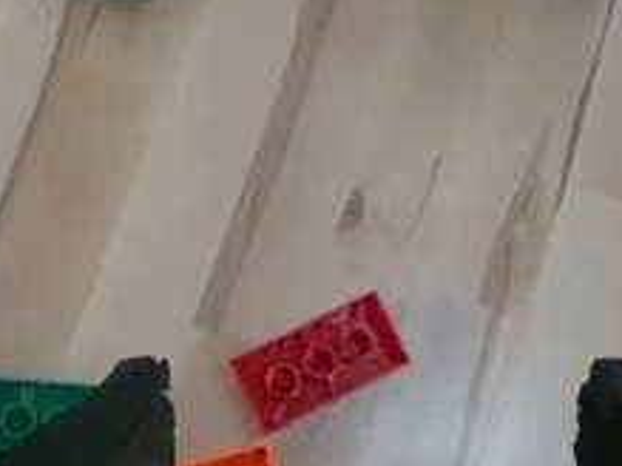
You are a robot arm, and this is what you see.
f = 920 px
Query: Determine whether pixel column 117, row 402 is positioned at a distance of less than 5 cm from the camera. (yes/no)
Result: no
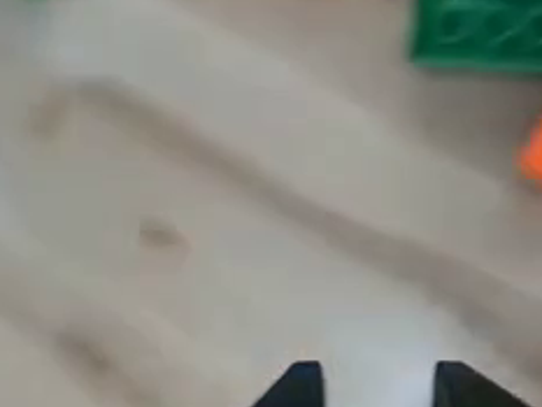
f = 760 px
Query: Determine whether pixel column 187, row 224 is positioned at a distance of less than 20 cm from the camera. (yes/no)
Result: no
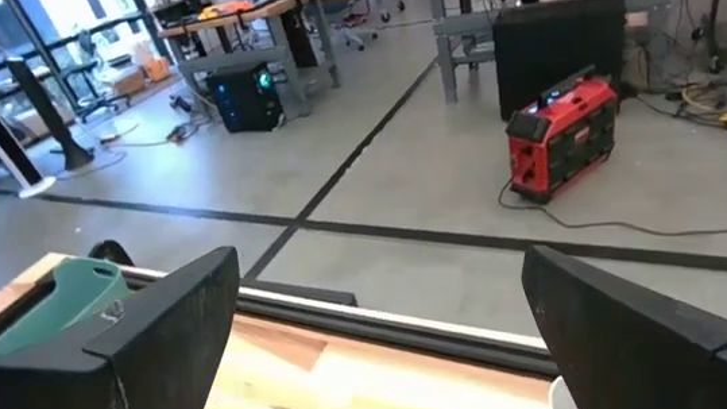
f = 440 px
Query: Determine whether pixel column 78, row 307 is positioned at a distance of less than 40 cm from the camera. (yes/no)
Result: no
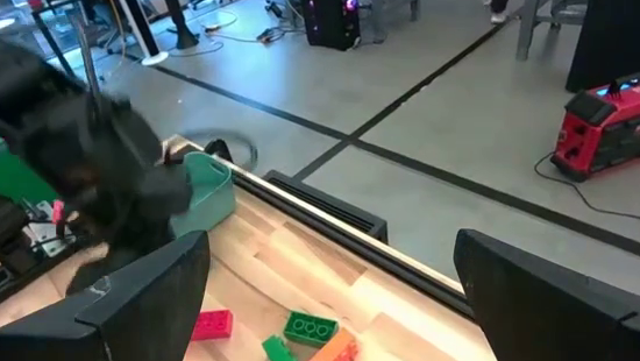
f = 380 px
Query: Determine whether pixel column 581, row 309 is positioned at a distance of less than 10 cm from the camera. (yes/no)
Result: yes
